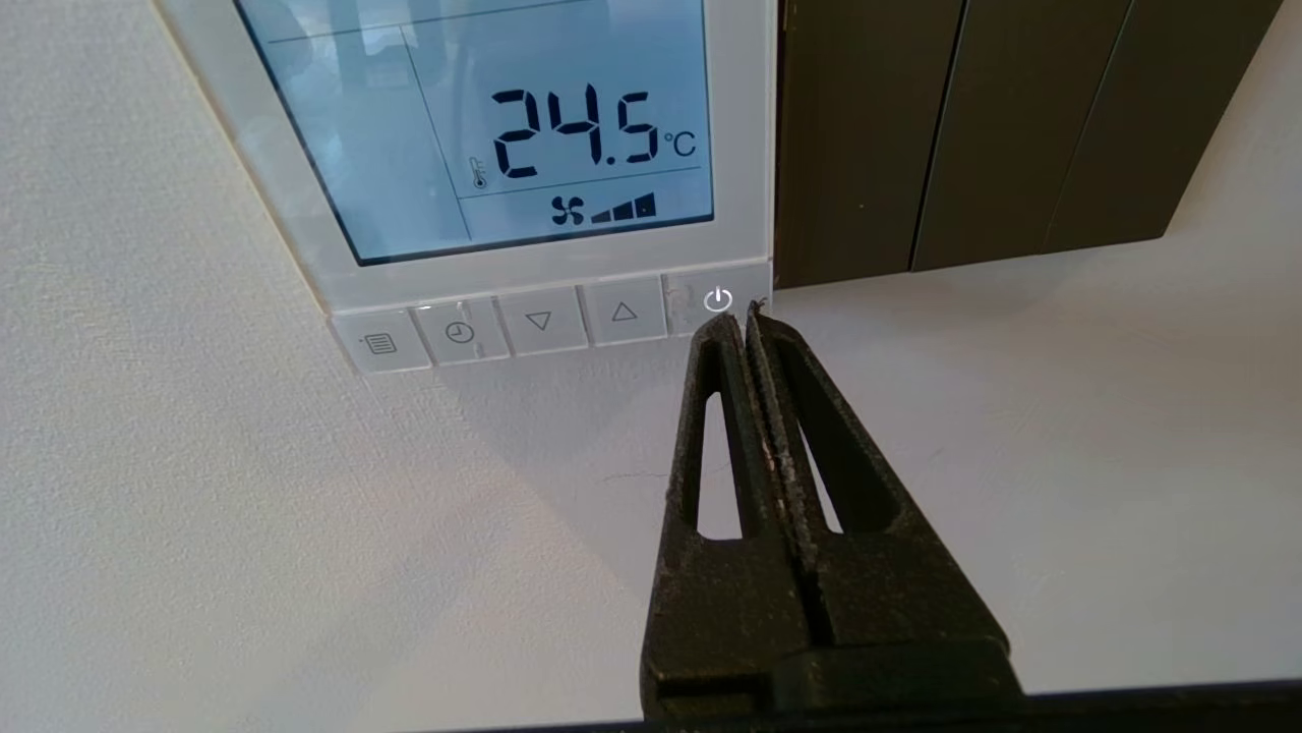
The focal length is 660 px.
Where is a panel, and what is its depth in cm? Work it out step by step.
Location: (306, 220)
Edges: (255, 186), (773, 186)
Apparent span = 773 - 255 = 518 px
Actual span ≈ 8.5 cm
Distance from the camera = focal length × actual span / apparent span = 660 × 8.5 / 518 = 10.8 cm
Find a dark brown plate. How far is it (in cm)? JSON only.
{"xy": [966, 132], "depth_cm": 11.6}
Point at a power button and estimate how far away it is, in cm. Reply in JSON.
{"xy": [718, 299], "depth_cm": 12.6}
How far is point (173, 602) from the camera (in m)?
0.204
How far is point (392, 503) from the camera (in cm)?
18.3
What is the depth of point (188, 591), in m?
0.201
